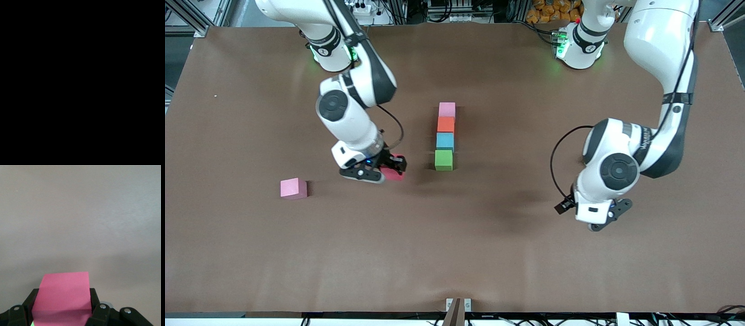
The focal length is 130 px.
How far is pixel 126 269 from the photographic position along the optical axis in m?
0.31

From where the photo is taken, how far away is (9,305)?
1.071ft

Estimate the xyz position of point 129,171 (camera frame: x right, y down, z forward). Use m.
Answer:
(0.112, -0.168, 0.301)

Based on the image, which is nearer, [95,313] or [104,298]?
[95,313]

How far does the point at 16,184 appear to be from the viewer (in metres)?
0.31

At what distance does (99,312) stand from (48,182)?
0.31 metres

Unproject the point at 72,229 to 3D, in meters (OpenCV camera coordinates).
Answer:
(-0.020, -0.037, 0.311)

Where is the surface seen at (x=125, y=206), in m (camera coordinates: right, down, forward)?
(0.103, -0.090, 0.304)

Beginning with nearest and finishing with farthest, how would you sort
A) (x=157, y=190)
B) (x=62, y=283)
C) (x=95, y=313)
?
1. (x=95, y=313)
2. (x=62, y=283)
3. (x=157, y=190)

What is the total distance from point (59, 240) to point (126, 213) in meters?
0.17

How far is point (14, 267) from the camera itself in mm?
322

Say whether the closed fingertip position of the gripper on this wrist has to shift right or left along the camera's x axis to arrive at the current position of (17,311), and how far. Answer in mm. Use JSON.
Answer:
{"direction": "left", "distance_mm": 31}

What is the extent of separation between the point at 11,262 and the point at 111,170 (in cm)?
33.2

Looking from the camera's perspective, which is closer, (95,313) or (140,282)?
(95,313)

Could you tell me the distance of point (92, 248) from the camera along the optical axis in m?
0.31

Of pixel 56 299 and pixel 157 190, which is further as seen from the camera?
pixel 157 190

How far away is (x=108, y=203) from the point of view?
0.31 meters

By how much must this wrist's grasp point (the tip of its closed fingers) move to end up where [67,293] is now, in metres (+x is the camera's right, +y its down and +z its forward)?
(0.008, -0.012, -0.031)

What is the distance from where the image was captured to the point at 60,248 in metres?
0.31

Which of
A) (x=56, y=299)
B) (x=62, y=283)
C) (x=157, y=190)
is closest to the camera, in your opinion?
(x=56, y=299)

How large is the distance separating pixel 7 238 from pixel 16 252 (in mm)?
43

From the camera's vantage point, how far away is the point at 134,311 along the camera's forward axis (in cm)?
10.5

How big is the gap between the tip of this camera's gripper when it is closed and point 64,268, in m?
0.15

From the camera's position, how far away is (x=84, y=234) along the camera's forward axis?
0.31m

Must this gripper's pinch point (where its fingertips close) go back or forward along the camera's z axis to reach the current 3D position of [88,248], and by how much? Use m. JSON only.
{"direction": "forward", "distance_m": 0.149}

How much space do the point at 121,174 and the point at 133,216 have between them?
9.9 centimetres

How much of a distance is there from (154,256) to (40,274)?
0.27m
